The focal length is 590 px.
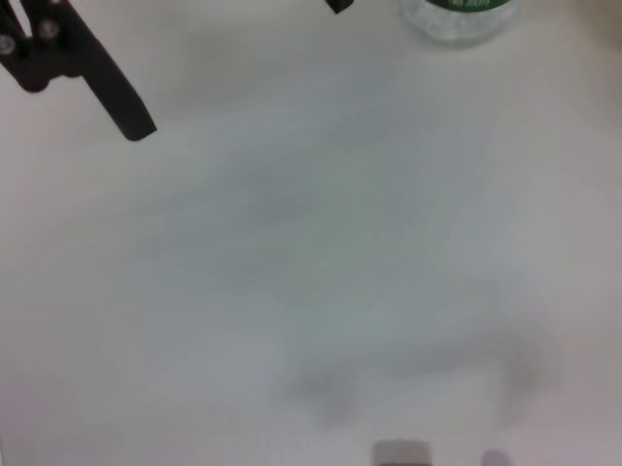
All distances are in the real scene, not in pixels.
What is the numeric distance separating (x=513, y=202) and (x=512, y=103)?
4.9cm

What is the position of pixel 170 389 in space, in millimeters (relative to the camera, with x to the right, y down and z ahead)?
(-60, 64, 242)

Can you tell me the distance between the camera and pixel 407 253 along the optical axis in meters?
0.256

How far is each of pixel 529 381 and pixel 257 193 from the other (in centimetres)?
14.0

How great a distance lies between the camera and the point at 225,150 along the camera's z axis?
27.2 cm

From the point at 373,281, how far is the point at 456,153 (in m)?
0.071

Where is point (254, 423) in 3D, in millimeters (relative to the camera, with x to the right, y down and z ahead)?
(-26, 76, 238)

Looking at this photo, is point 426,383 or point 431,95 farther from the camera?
point 431,95

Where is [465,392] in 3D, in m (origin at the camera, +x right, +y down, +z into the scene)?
(0.060, 0.064, 0.240)

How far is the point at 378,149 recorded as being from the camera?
0.271 meters

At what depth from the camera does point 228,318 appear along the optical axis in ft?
0.819

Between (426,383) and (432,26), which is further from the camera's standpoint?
(432,26)

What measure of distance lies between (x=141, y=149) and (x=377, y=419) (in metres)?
0.159

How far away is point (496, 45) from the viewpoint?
0.934 ft

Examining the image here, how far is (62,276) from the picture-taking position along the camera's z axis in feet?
0.841

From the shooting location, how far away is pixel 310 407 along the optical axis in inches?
9.43

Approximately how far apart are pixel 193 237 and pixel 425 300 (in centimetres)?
10.4

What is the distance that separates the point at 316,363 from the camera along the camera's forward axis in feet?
0.801

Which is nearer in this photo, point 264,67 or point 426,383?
point 426,383

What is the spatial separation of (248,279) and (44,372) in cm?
9.1

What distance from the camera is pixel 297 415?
0.239m
